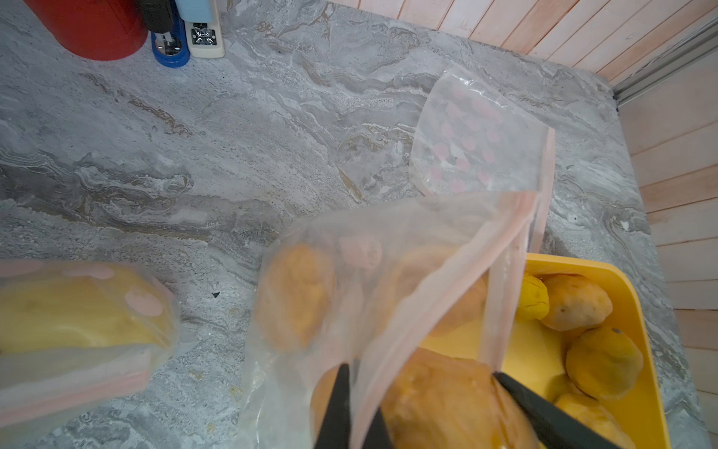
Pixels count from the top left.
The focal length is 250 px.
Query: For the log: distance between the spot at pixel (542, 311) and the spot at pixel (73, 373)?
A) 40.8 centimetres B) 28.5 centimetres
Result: A)
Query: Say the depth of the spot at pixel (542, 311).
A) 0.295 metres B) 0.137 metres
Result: A)
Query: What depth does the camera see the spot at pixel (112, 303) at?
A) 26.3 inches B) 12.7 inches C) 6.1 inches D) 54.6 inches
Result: C)
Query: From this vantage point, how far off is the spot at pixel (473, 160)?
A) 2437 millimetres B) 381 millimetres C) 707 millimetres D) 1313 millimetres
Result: B)
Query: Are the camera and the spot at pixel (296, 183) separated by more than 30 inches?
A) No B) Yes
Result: A)
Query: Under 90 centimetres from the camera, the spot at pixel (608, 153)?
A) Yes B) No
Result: A)
